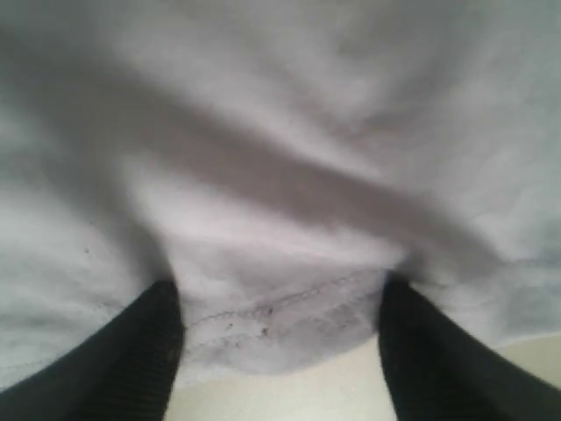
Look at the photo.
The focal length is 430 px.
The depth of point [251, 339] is 126 mm.
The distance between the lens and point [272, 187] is 101 mm.
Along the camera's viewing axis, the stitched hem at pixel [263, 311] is 123 mm out.
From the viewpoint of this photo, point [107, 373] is 73 mm away.
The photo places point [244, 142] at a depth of 96 mm.
